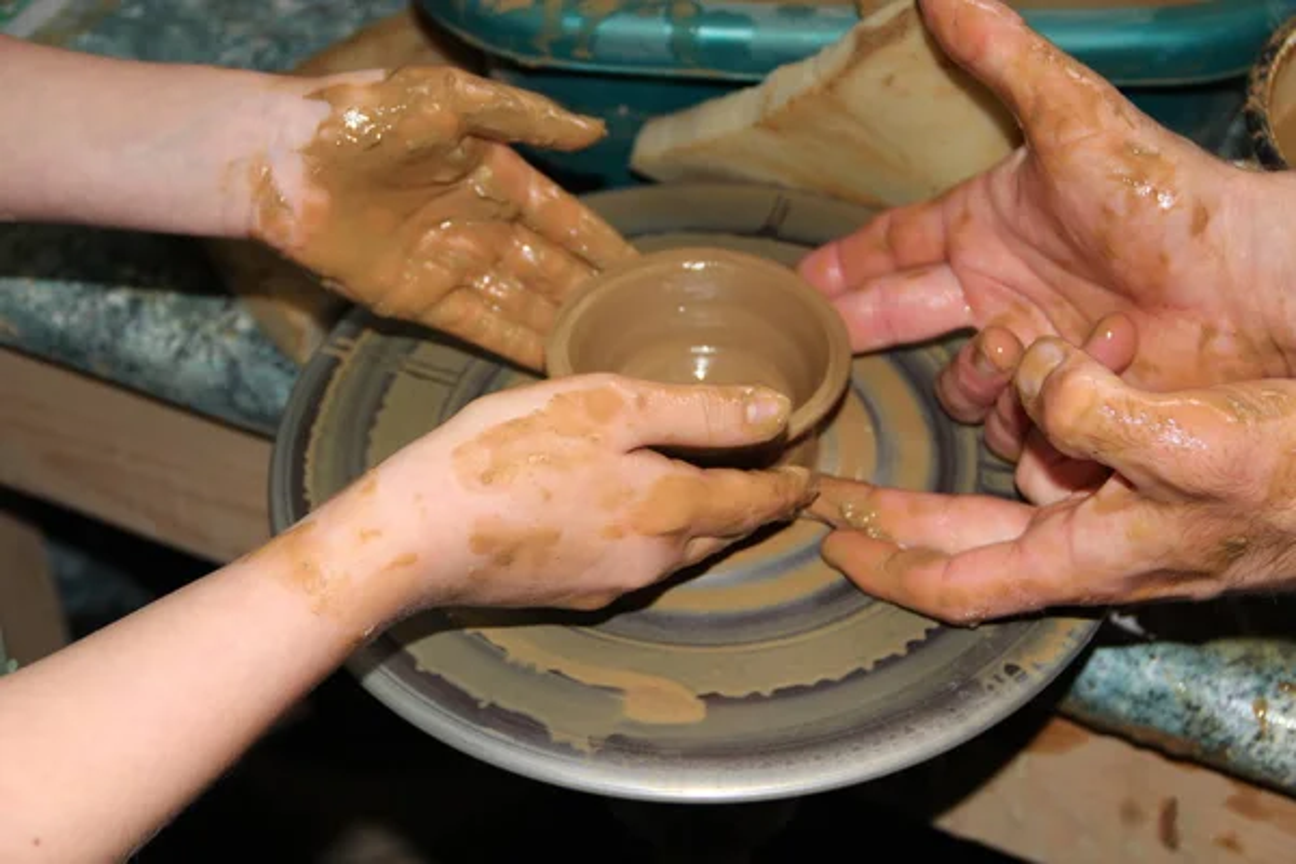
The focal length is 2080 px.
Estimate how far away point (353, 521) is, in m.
0.649
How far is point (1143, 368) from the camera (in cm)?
75.9
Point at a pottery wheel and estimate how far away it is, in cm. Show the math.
Position in the image: (707, 633)
Endpoints: (279, 452), (1044, 685)
Size in pixels = sqrt((1044 - 279)**2 + (685 - 452)**2) = 800 px
Actual size ~ 26.9 cm
Distance from the camera = focal length * actual size / size in pixels = 2080 * 26.9 / 800 = 69.9 cm
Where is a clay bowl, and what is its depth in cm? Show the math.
Position in the image: (711, 338)
Endpoints: (569, 301), (849, 372)
Size in pixels = sqrt((849 - 569)**2 + (372 - 301)**2) = 289 px
Actual size ~ 10.9 cm
Distance from the camera = focal length * actual size / size in pixels = 2080 * 10.9 / 289 = 78.4 cm
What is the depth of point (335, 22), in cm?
99.4
